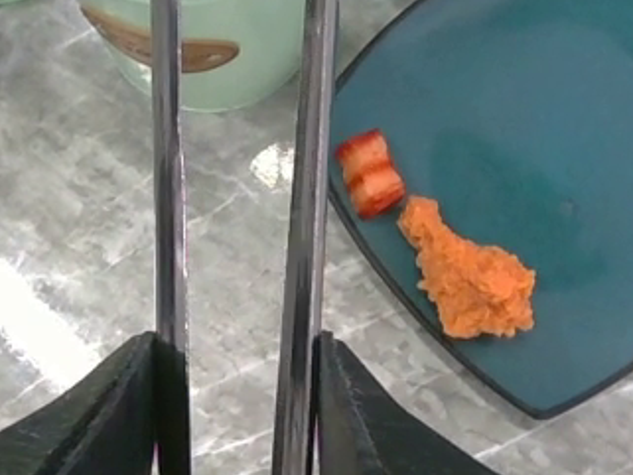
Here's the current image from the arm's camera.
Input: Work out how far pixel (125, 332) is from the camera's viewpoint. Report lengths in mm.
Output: I'd say 353 mm.
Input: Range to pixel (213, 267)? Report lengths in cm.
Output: I'd say 35.8 cm.
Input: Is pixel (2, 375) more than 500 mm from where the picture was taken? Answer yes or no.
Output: no
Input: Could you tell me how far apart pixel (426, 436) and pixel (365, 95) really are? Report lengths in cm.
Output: 26.7 cm or so.
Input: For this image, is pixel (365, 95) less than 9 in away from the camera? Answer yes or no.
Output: no
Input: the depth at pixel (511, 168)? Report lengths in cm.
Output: That's 35.5 cm.
